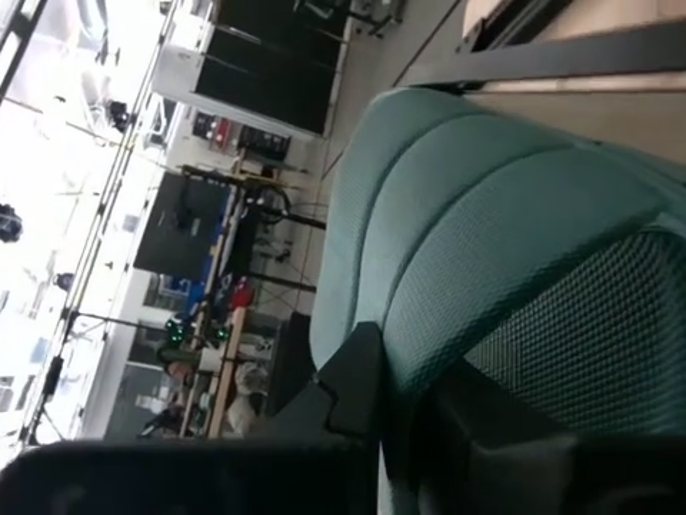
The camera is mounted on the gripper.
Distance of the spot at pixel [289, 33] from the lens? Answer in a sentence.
I'd say 5.17 m.
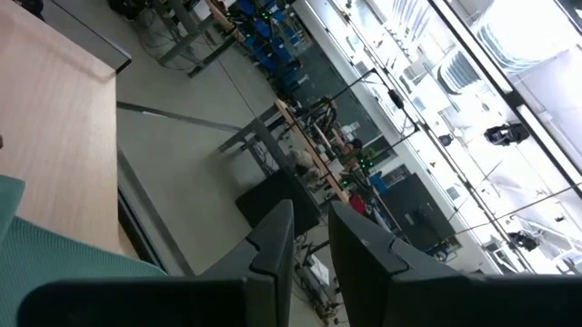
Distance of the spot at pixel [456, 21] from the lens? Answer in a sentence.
I'd say 2.34 m.
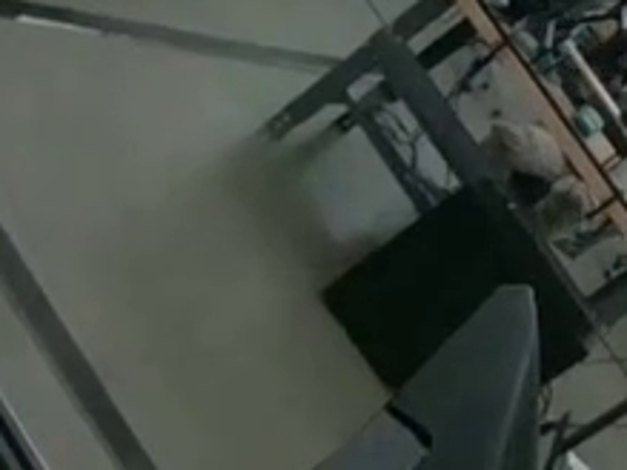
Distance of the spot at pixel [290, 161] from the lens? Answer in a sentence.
I'd say 3.24 m.
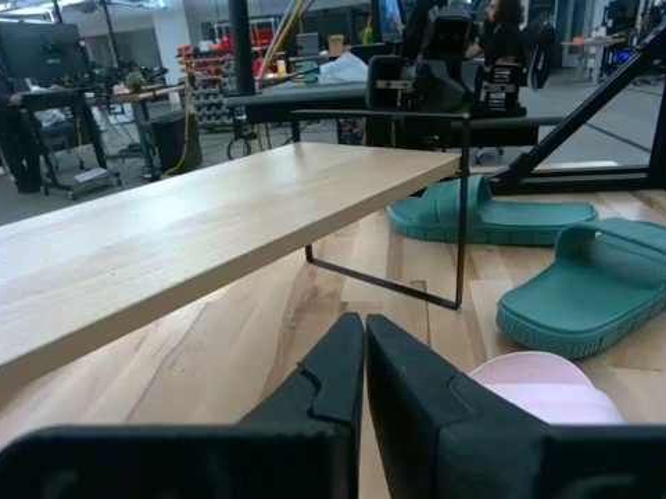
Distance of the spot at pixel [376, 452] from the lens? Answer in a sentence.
I'd say 0.26 m.
